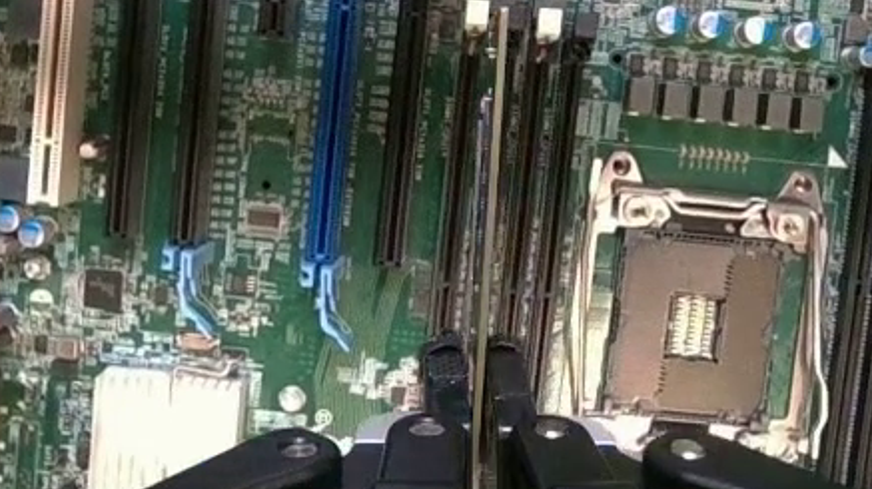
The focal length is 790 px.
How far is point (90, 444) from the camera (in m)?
0.244
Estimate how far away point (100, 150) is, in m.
0.230
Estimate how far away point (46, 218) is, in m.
0.239
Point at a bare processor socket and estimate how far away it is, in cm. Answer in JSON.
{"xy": [701, 308], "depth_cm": 24.0}
